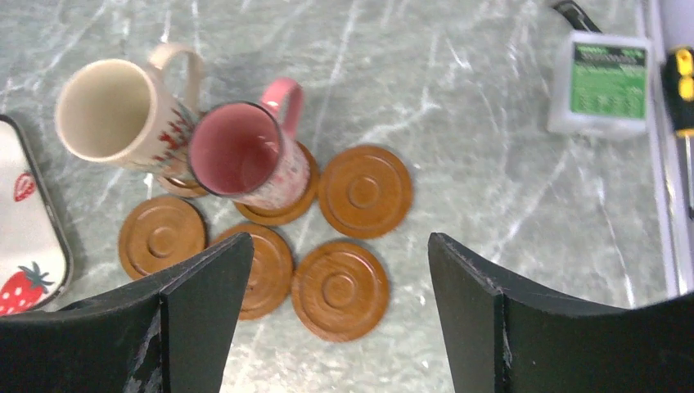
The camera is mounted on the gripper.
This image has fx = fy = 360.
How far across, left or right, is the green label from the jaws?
right 278 mm

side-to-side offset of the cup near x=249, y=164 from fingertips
left 115 mm

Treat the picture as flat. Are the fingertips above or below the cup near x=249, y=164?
below

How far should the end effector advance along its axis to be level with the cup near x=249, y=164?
around 208 mm

